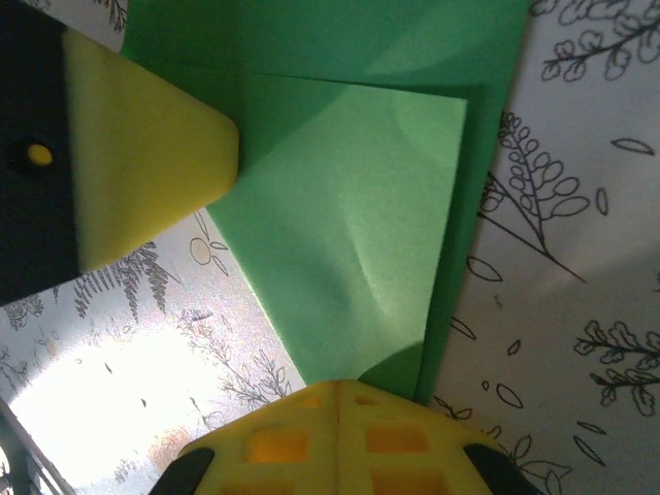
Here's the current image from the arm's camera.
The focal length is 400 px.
Is pixel 522,459 more remote from the camera than pixel 257,341? Return a boolean. False
Distance of pixel 137,198 from the lens? Give it in cm. 6.6
Please identify which of pixel 97,341 and pixel 295,98 is nearest the camera. pixel 295,98
What depth does the camera see pixel 155,87 at? Give it in cm. 6.6
Would pixel 79,239 be more than 4.1 centimeters from the camera in this shot? Return a boolean. True
Straight-line distance, pixel 79,239 to pixel 257,341? Give it in cm. 5.6
how far pixel 137,198 from pixel 97,341
Give it in cm. 12.8
